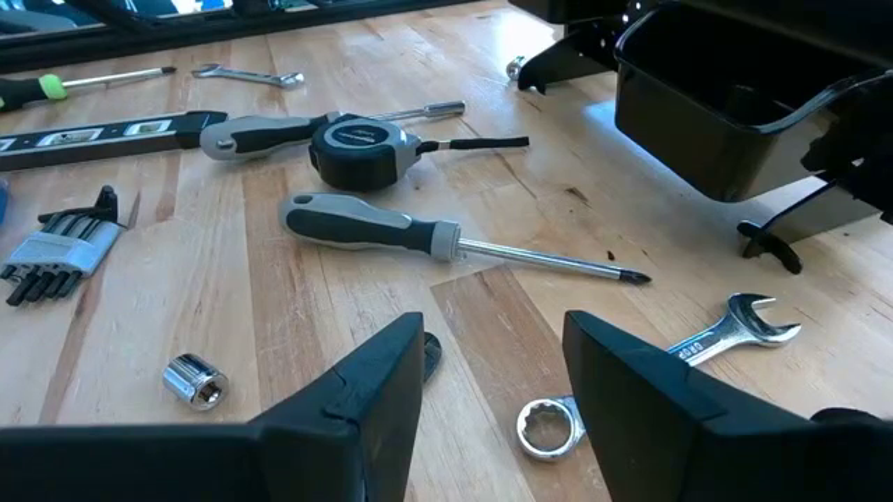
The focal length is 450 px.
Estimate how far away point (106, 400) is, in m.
0.191
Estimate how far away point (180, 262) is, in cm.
25.6
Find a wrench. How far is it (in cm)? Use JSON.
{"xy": [740, 329], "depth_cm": 19.9}
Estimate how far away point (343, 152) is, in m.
0.273
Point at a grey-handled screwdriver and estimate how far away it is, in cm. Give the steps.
Location: (332, 221)
Edge pixels: (279, 211), (629, 269)
Span in pixels = sqrt((629 - 279)^2 + (269 - 211)^2) = 355 px
Physical span: about 19.0 cm
Distance from the camera = focal length * physical span / span in pixels = 450 * 19.0 / 355 = 24.1 cm
